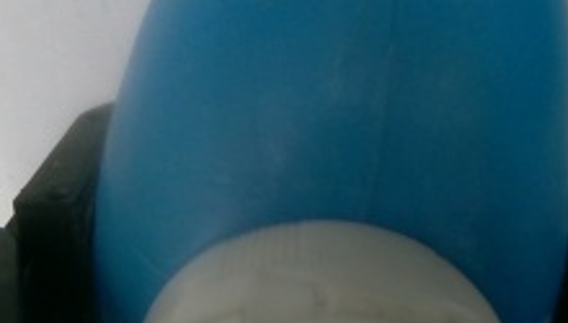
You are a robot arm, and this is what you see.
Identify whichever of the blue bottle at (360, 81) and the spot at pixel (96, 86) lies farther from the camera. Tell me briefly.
I'd go with the spot at pixel (96, 86).
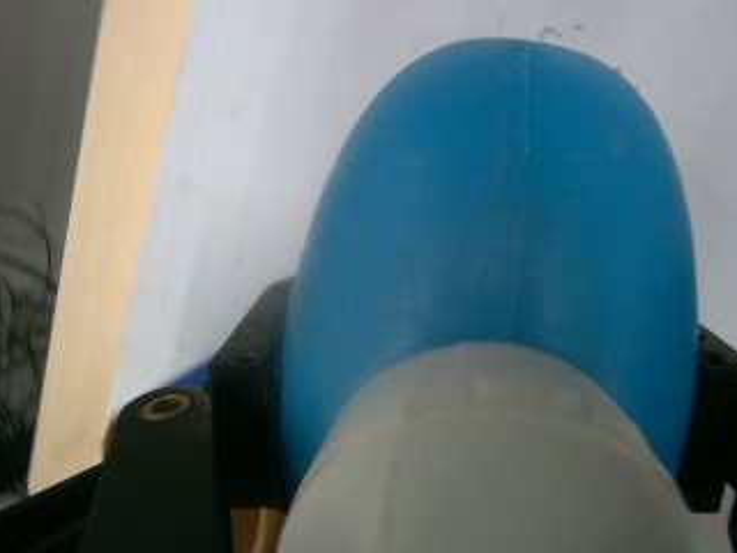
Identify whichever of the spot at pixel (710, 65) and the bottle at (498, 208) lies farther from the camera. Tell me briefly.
I'd go with the spot at pixel (710, 65).
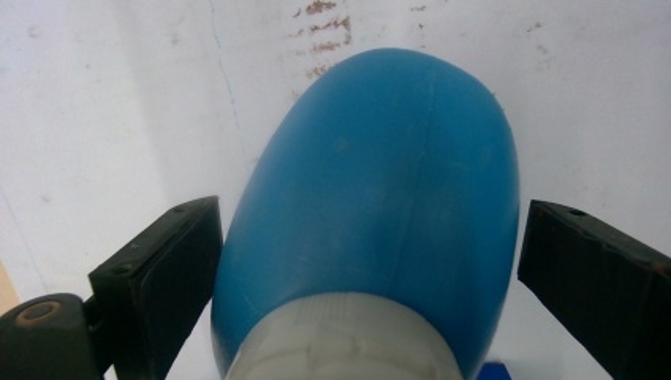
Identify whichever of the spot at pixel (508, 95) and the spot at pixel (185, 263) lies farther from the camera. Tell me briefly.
I'd go with the spot at pixel (508, 95).
